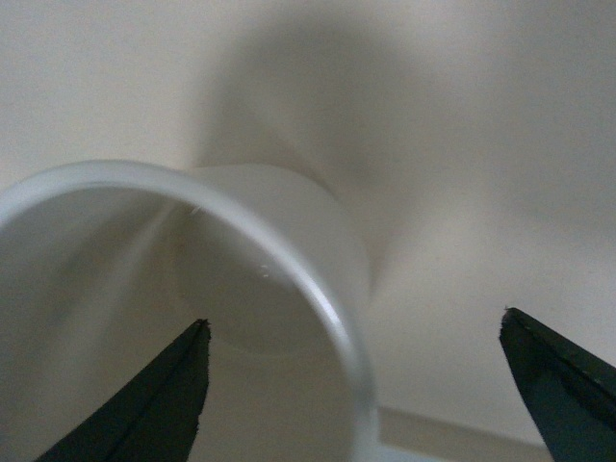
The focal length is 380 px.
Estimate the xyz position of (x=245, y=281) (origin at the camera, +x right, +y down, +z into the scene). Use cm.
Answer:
(-2.6, 1.9, 15.9)

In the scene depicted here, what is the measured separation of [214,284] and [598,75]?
0.508 ft

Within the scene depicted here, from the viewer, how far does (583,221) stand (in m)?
0.13

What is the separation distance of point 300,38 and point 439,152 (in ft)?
0.20

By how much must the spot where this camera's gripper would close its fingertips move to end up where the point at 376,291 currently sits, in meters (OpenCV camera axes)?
(0.019, -0.001, 0.051)

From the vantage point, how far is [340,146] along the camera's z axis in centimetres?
14.0

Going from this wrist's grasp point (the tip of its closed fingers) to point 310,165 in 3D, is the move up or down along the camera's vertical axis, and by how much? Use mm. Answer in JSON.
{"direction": "up", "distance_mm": 49}

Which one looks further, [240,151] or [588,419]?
[240,151]

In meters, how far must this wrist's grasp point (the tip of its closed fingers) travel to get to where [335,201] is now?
0.06

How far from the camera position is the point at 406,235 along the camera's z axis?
0.471 feet

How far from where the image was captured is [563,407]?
79mm

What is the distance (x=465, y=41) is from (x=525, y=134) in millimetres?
36

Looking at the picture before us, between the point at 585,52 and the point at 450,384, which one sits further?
the point at 450,384

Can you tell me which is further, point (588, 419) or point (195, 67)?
point (195, 67)

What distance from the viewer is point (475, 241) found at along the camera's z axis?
139 millimetres

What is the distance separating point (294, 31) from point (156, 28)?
53 mm

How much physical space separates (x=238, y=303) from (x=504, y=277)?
0.343ft

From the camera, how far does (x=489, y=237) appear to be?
13.8cm

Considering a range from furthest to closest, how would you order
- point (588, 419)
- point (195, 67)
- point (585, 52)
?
1. point (195, 67)
2. point (585, 52)
3. point (588, 419)

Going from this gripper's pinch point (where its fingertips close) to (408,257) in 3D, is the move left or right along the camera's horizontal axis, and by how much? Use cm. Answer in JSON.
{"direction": "right", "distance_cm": 3.0}

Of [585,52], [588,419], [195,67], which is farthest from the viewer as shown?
[195,67]

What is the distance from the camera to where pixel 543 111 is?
125 mm

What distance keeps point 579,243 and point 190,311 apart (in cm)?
15.2

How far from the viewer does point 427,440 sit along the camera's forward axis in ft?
0.53

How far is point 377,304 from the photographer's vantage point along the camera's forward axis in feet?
0.50

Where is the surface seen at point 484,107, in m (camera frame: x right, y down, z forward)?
(0.059, -0.043, 0.127)

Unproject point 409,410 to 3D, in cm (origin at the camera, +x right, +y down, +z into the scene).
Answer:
(4.2, 7.3, 16.0)
